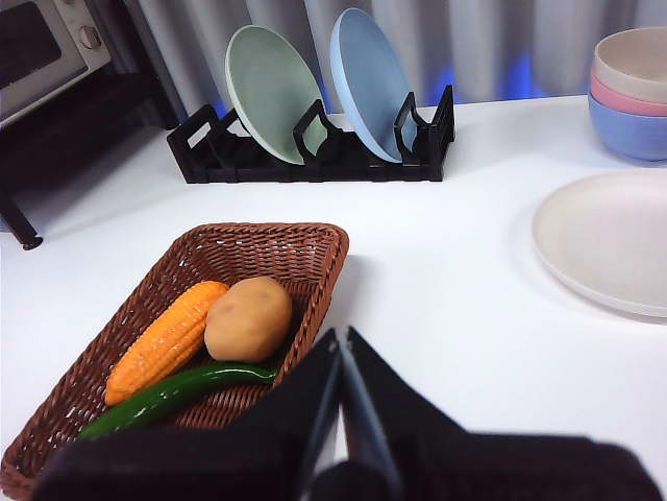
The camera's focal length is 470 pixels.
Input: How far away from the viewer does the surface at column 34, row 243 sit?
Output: Estimated at 681 millimetres.
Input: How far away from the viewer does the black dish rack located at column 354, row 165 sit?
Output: Estimated at 639 millimetres.
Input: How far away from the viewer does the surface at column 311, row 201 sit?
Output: Estimated at 630 millimetres.
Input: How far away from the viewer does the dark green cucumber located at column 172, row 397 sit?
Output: Estimated at 365 millimetres.
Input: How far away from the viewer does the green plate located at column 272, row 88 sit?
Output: Estimated at 670 millimetres.
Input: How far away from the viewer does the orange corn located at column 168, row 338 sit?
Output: Estimated at 397 millimetres.
